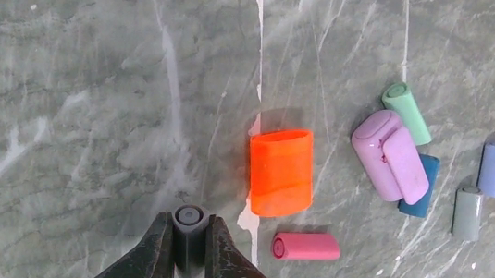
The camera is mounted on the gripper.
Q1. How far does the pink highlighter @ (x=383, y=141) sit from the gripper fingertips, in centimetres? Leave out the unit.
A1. 9

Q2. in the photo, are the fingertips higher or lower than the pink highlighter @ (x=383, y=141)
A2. lower

